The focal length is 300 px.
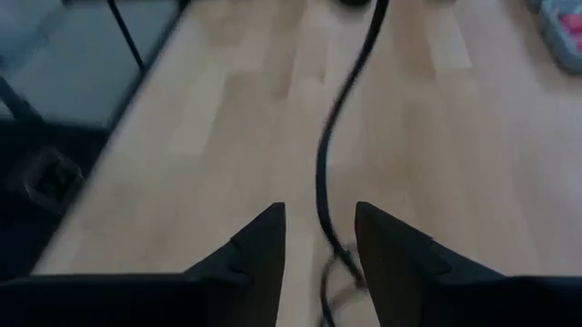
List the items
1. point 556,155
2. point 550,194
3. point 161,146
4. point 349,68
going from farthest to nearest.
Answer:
point 349,68
point 161,146
point 556,155
point 550,194

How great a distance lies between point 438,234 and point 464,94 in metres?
0.17

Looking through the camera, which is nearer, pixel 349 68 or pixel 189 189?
pixel 189 189

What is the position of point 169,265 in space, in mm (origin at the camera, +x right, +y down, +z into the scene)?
(-105, 85, 249)

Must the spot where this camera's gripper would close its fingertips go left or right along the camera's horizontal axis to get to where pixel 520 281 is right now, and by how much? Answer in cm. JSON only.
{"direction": "right", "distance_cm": 1.8}

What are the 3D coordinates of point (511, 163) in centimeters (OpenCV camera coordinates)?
(19.9, -0.1, 26.7)

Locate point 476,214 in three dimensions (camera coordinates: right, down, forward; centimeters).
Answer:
(15.2, 4.1, 24.4)

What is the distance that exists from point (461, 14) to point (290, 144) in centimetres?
31.4

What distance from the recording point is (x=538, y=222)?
23.5 cm

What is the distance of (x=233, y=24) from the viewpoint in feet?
1.50

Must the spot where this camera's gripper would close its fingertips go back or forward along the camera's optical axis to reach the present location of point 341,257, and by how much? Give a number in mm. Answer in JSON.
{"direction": "forward", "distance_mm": 128}

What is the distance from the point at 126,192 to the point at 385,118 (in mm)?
278

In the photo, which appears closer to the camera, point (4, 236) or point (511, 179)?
point (511, 179)

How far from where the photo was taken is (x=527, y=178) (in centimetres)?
25.7

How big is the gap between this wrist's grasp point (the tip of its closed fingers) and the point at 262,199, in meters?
0.17

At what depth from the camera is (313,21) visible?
436mm

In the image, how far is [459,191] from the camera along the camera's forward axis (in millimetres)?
258

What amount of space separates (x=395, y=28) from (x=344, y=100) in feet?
0.52

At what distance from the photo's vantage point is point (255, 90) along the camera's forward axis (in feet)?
1.20

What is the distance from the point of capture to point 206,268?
0.06 m

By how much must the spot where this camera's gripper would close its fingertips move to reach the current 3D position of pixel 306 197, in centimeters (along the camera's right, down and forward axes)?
(0.2, 1.1, 16.3)

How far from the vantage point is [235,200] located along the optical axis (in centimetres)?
27.9

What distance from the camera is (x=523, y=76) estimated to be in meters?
0.33

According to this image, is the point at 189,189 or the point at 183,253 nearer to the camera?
the point at 183,253

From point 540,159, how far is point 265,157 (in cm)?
25.6

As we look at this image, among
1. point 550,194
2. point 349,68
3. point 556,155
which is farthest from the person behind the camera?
point 349,68

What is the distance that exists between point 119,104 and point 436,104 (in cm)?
38.6
